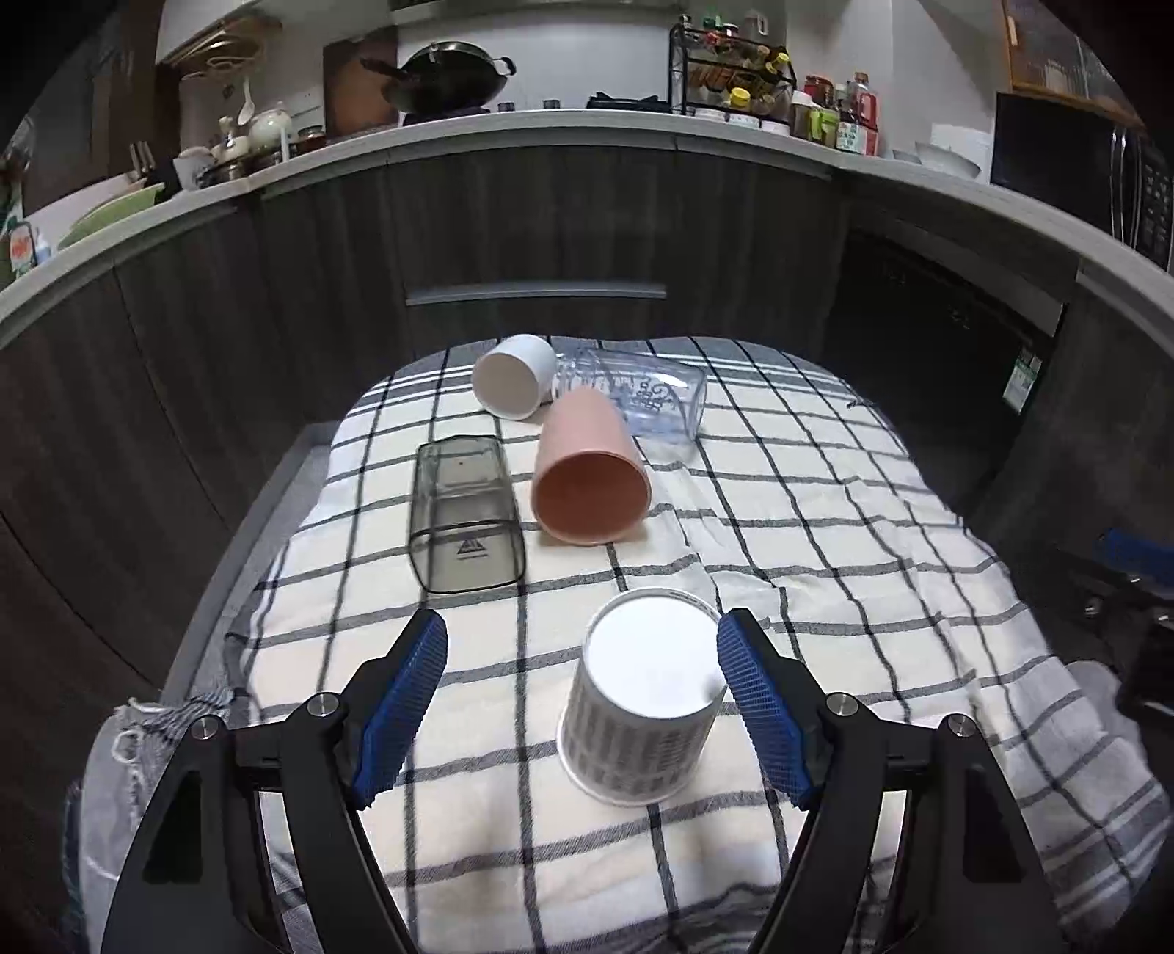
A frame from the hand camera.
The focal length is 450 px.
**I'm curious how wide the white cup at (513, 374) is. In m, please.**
about 0.084 m

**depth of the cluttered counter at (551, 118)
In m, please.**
about 0.636 m

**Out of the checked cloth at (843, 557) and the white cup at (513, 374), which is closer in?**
the checked cloth

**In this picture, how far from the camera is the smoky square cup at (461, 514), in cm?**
about 31.4 cm

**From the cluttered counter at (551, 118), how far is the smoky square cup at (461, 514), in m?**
about 0.807 m

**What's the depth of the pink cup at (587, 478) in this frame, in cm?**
about 30.8 cm

